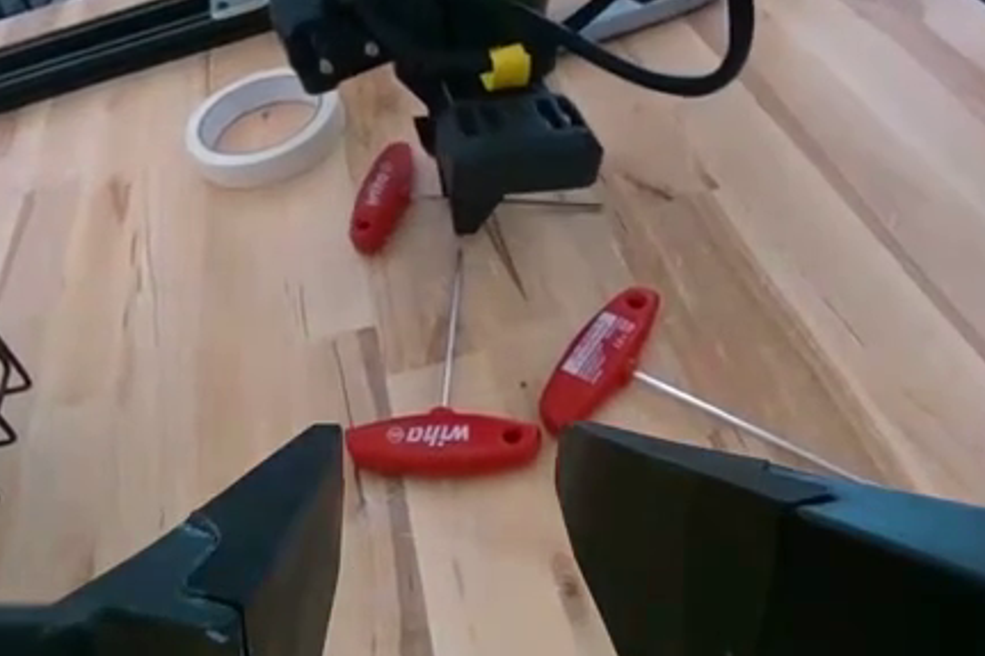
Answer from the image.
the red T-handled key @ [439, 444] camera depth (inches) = 11.3
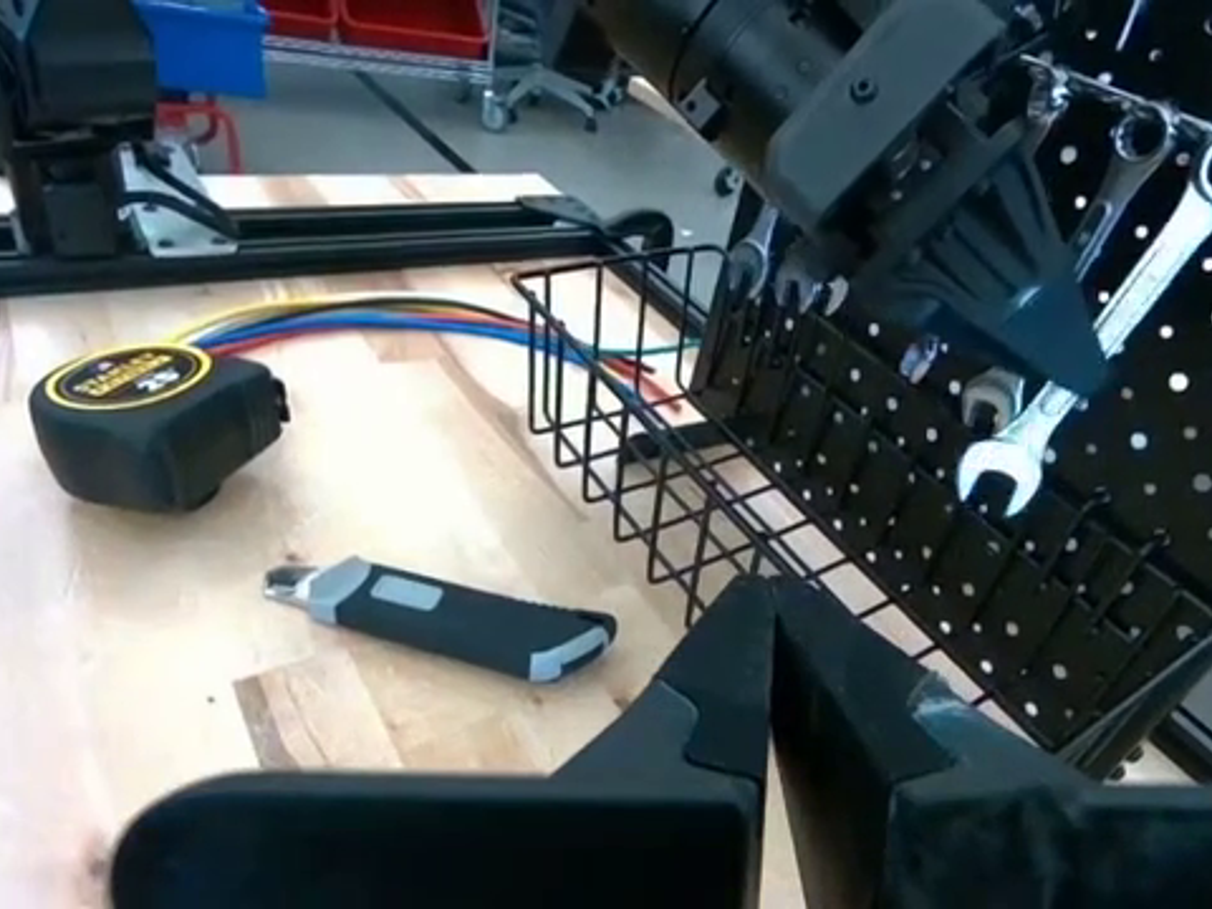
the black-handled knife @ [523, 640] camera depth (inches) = 13.3
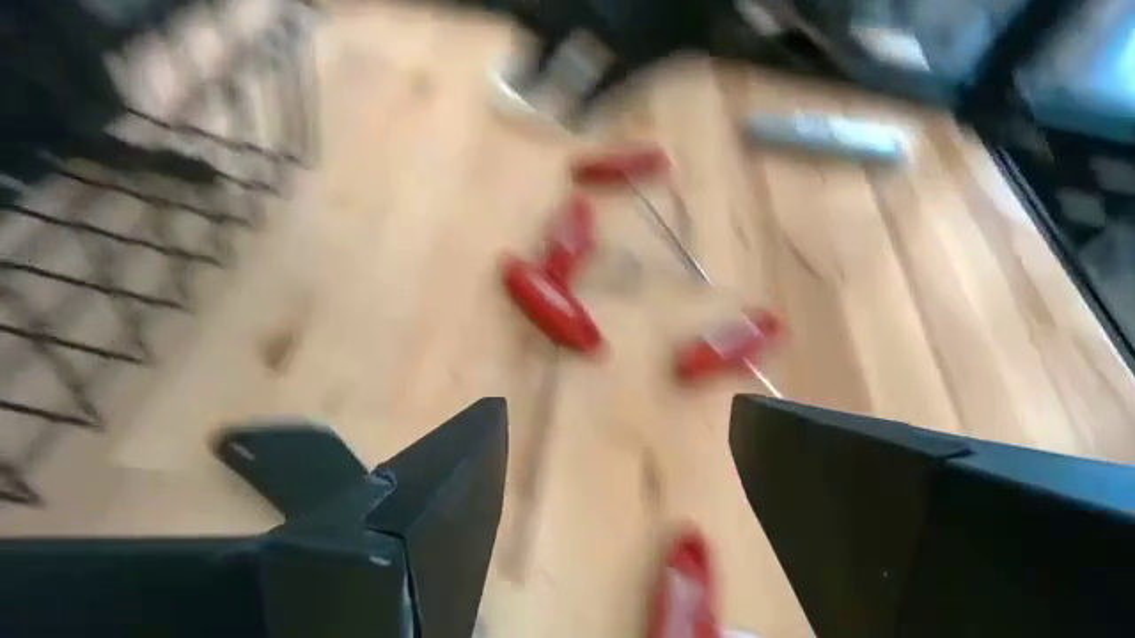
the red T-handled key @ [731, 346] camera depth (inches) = 12.3
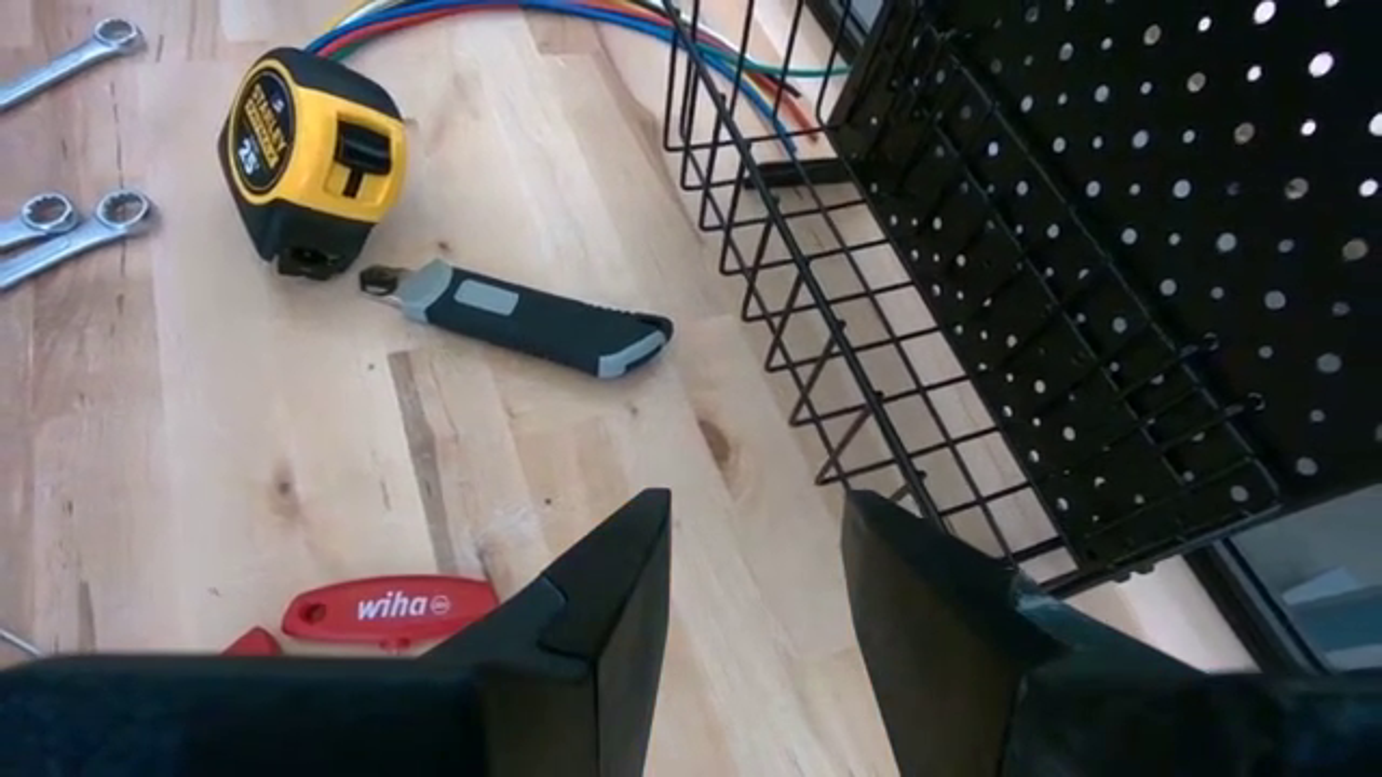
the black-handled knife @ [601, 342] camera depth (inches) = 13.0
